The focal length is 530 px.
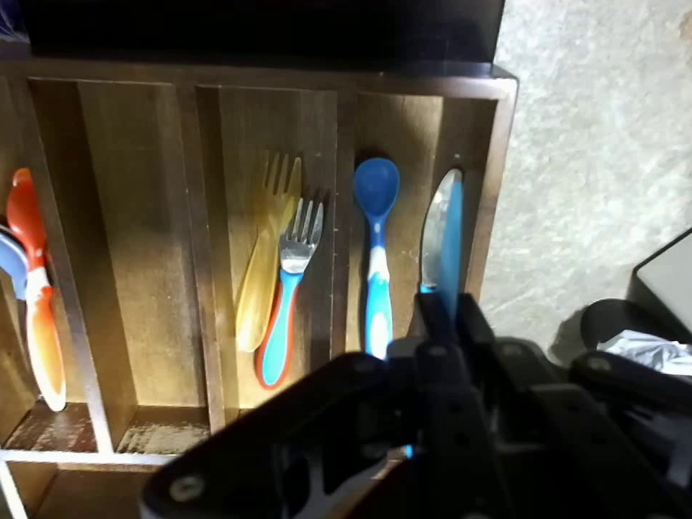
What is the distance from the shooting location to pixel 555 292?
1.127m

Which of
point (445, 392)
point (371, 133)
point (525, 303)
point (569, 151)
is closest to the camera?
point (445, 392)

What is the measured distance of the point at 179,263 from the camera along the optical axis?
0.315 meters

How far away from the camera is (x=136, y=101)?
0.892 ft

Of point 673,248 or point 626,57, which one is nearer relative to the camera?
point 626,57

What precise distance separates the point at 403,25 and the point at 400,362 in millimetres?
192

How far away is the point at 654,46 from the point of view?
89.6cm

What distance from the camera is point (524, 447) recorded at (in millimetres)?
97

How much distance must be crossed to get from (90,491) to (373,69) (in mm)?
353

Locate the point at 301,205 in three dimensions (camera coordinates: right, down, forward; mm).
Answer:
(-24, -30, 293)

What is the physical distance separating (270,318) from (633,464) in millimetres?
258

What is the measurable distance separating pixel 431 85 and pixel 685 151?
98.1 cm

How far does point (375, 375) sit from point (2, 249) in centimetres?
26.7

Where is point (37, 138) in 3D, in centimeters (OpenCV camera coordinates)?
(-14.0, -5.5, 24.3)

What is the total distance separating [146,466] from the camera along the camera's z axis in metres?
0.375

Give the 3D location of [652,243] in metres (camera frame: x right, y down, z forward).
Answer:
(0.628, -0.033, 1.076)

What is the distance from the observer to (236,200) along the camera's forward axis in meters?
0.296

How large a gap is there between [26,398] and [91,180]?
0.167 metres

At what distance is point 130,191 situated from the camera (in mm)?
294

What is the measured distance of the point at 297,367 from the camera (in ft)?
1.117

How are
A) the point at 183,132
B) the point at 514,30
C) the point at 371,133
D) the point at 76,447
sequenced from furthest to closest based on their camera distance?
the point at 514,30 → the point at 76,447 → the point at 371,133 → the point at 183,132

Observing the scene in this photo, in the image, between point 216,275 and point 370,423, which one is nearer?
point 370,423
